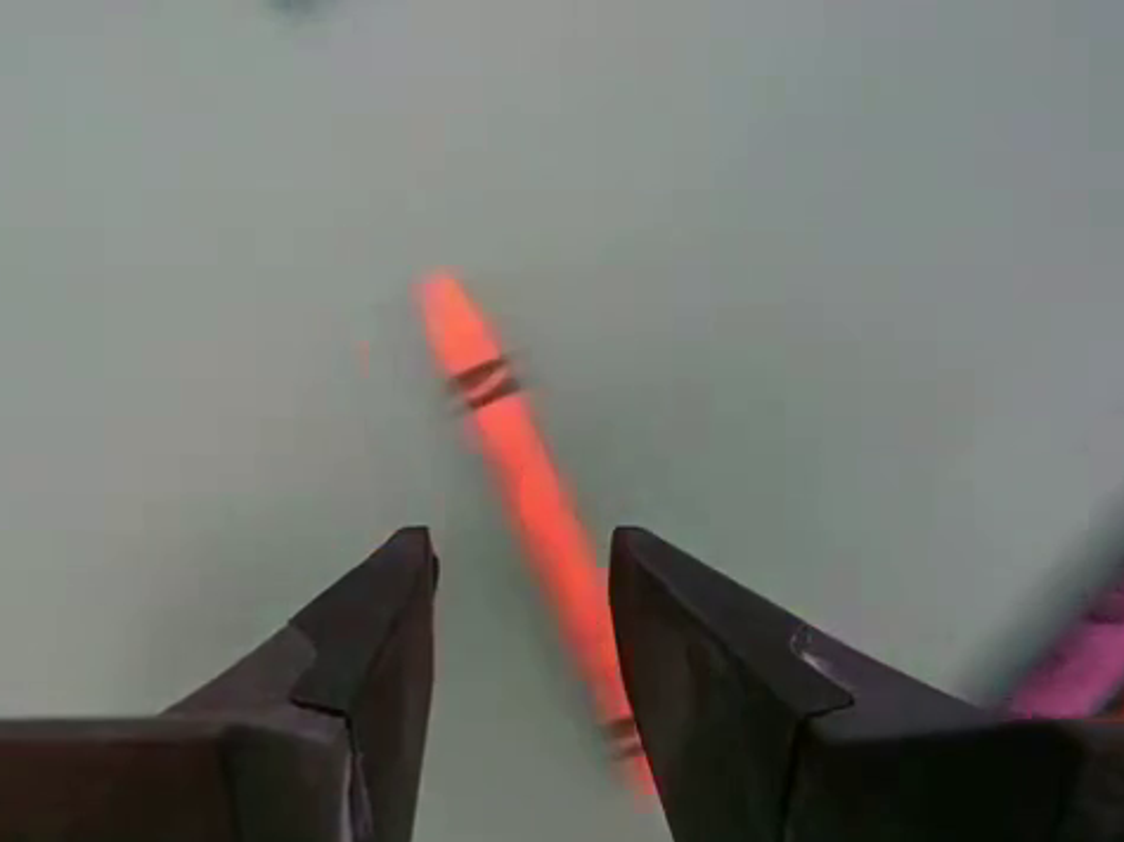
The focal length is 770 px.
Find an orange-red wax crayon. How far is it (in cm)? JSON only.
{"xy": [528, 509], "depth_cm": 14.6}
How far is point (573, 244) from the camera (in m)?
0.151
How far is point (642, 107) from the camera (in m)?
0.150
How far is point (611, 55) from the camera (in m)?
0.150
